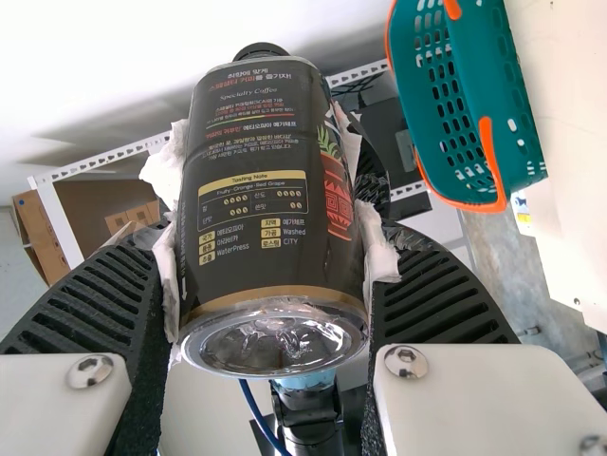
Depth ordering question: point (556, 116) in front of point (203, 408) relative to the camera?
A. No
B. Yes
B.
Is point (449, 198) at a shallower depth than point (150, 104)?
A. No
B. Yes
B.
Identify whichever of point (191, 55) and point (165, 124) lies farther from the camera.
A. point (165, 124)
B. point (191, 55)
A.
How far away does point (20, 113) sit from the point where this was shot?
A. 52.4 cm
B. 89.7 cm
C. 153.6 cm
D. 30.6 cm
B.
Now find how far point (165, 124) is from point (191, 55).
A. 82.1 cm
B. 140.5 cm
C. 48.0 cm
C.
